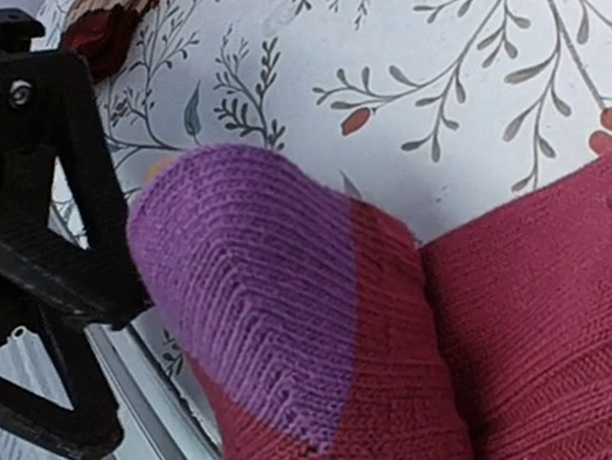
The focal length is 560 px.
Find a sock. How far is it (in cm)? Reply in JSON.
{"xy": [286, 287], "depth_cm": 8.6}
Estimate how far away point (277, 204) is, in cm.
8.9
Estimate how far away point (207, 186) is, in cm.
8.6
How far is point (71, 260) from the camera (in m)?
0.099
